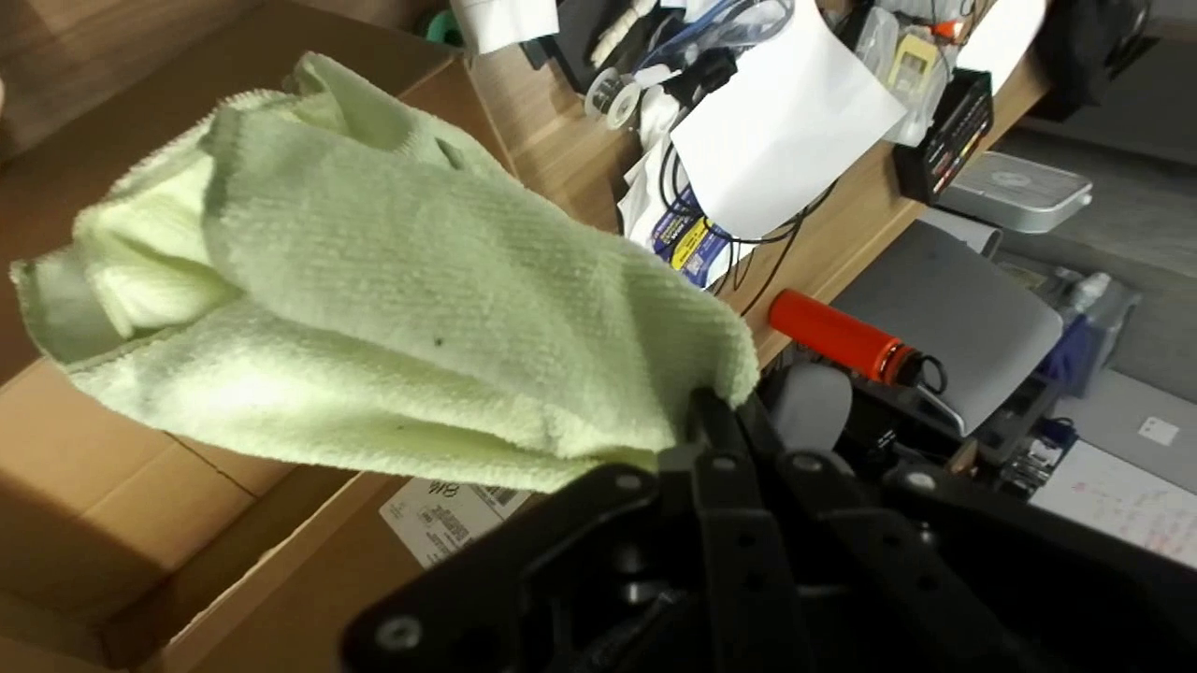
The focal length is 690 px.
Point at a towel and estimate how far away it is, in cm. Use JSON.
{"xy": [318, 297], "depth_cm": 15.5}
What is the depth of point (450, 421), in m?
0.17
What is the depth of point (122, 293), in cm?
16.3
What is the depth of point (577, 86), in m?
0.72
